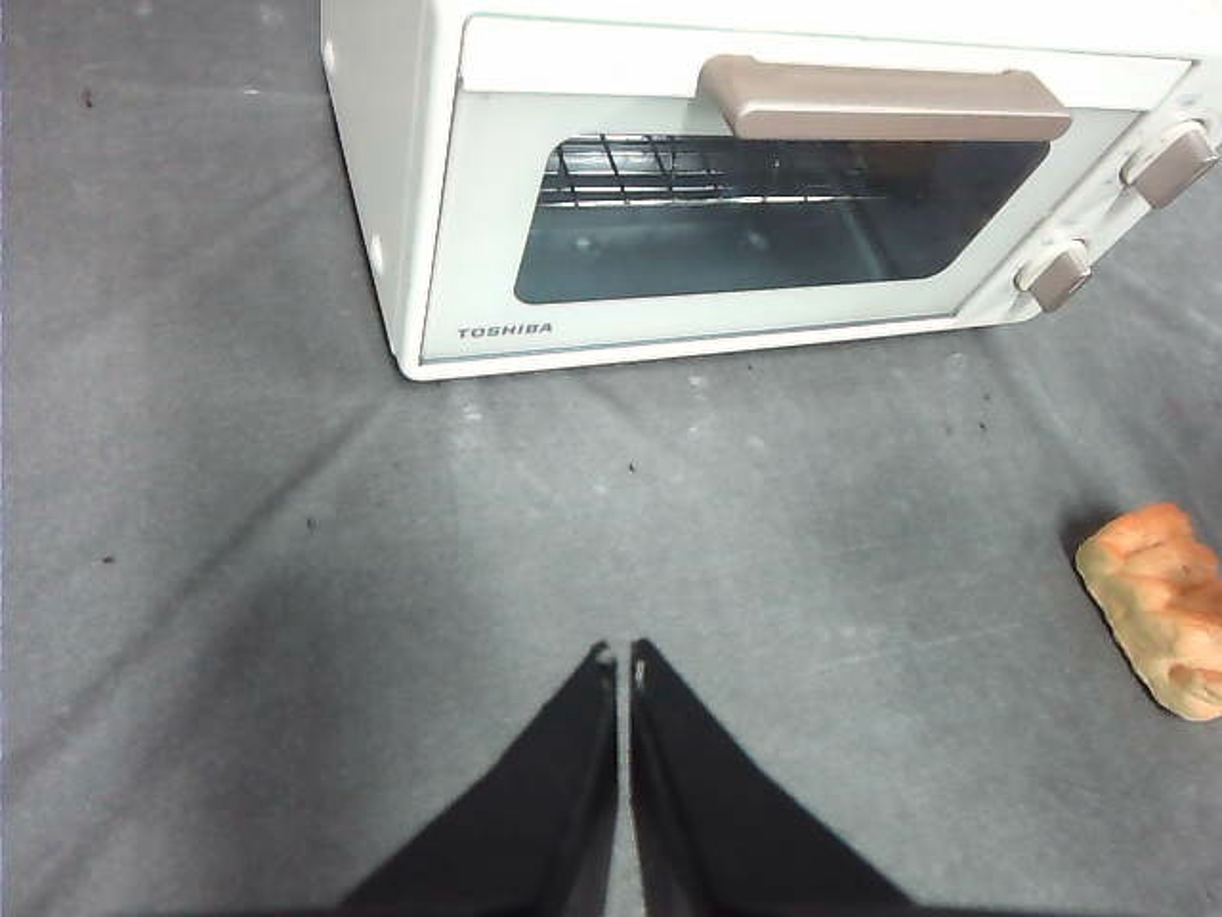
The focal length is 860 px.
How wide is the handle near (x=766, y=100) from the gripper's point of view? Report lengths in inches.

The handle near (x=766, y=100) has a width of 0.9 inches.

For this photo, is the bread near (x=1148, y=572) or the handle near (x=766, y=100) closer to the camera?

For the bread near (x=1148, y=572) versus the handle near (x=766, y=100), closer to the camera is the handle.

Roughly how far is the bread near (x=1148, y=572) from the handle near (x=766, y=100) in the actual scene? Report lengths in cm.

Between the bread near (x=1148, y=572) and the handle near (x=766, y=100), the distance is 31.3 centimeters.

